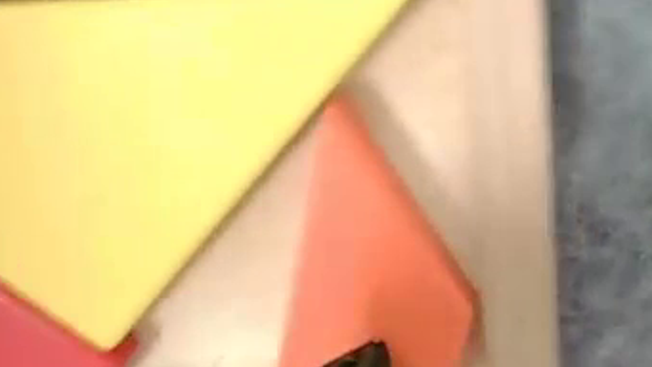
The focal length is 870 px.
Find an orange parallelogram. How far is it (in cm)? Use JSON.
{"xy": [379, 283], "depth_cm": 12.7}
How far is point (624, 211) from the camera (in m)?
0.13
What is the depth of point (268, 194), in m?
0.13
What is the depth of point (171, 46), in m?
0.11
